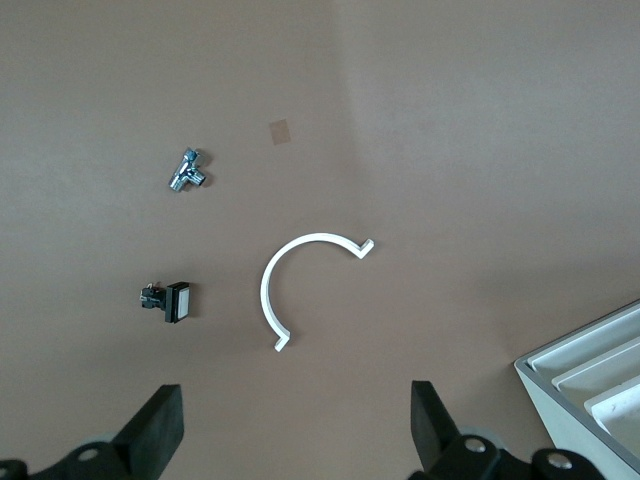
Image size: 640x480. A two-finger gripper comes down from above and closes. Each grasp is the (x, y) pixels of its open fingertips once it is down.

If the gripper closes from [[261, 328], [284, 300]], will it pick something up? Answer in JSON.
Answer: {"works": true}

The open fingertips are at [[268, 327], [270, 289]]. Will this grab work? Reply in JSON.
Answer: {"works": false, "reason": "finger_hits_object"}

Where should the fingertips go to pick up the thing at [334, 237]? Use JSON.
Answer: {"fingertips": [[270, 248], [286, 262]]}

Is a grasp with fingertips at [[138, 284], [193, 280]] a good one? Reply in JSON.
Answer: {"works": false, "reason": "slips"}

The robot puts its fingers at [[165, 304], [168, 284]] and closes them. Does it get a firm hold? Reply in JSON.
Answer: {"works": false, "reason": "finger_hits_object"}

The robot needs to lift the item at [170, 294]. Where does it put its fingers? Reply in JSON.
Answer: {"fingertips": [[172, 268], [172, 330]]}

